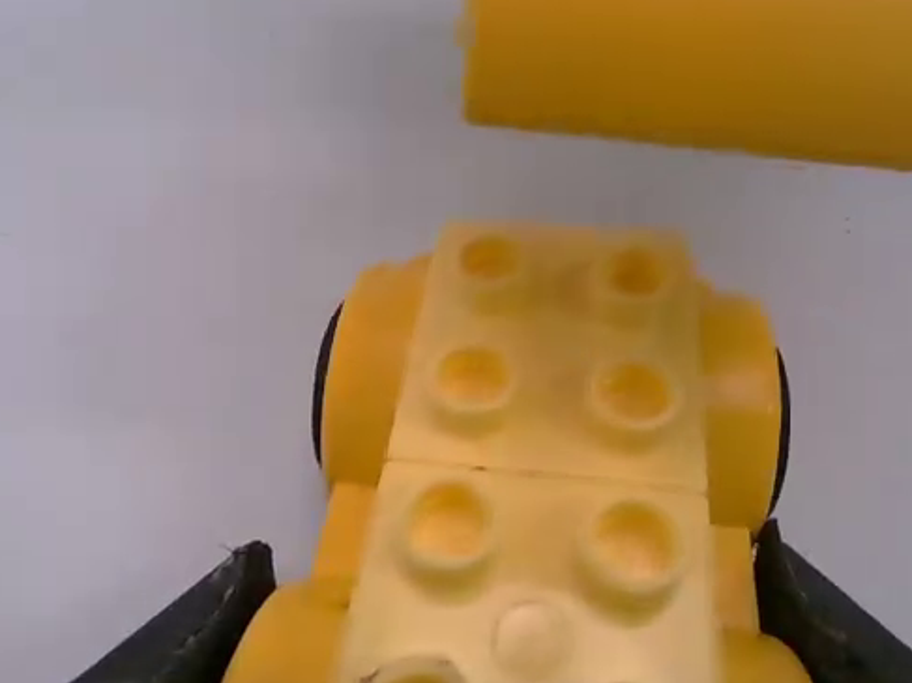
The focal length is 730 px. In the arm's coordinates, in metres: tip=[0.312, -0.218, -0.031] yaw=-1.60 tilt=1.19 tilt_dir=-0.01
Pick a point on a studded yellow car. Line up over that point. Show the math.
Studded yellow car: pixel (532, 513)
Where the gripper would land: (495, 588)
Offset right in the image ≈ 0.004 m
Offset up in the image ≈ -0.007 m, ignoring height (the point only appears above the landing spot because of the viewpoint)
Image right, in the arm's axes = (cos(yaw), sin(yaw)) = (cos(-1.60), sin(-1.60)) = (-0.029, -1.000)
Image up, in the arm's axes = (-sin(yaw), cos(yaw)) = (1.000, -0.029)
Move = offset right × image right + offset up × image up = 0.004 × (-0.029, -1.000) + (-0.007) × (1.000, -0.029) = (-0.007, -0.004) m
New position = tip + move = (0.312, -0.218) + (-0.007, -0.004) = (0.305, -0.222) m
Length of the move = √((-0.007)² + (-0.004)²) = 0.008 m
Lined up before moving (within 0.02 m)? 0.008 < 0.02, so yes
